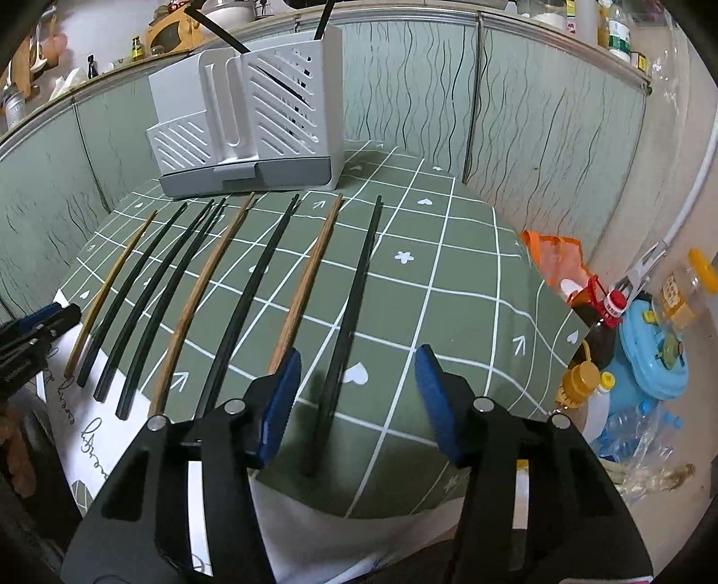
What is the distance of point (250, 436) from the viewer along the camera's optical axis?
0.07 m

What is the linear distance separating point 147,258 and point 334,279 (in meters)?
0.19

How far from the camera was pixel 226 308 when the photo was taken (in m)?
0.17

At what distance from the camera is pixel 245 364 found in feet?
0.48

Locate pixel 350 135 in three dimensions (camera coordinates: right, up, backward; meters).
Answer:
(-0.015, 0.399, -0.653)

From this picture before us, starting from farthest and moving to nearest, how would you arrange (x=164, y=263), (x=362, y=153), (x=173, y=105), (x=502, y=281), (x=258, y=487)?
(x=362, y=153)
(x=173, y=105)
(x=164, y=263)
(x=502, y=281)
(x=258, y=487)

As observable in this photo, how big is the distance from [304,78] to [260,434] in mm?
262

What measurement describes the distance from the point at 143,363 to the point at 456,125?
0.69 meters

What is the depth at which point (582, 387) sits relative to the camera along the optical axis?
23.9 cm

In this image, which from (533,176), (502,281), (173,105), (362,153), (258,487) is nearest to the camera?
(258,487)

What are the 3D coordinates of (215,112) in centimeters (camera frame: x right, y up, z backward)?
(-15.1, 18.6, -22.4)

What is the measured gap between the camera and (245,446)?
2.63 inches

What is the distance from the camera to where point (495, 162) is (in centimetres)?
54.4

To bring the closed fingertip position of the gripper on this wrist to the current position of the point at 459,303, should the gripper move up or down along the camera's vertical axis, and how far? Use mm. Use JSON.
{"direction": "up", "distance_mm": 26}

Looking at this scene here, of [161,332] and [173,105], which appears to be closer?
[161,332]

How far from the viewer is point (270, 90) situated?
203 millimetres

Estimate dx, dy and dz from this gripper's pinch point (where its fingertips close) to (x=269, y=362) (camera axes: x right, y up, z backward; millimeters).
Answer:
(-50, -6, -18)

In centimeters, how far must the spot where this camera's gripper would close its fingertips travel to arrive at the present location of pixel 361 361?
1.9

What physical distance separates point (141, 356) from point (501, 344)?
23.8 cm

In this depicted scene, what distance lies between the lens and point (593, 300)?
0.34 meters

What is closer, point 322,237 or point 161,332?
point 161,332

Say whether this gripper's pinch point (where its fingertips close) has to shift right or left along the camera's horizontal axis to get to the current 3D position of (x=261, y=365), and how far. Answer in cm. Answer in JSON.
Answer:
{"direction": "left", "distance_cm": 5.5}

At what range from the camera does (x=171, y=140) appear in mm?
242

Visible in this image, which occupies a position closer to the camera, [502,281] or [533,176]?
[502,281]

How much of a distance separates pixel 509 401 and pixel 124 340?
273mm

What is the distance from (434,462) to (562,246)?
0.62 meters

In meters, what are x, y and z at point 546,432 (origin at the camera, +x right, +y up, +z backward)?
(0.058, -0.045, -0.061)
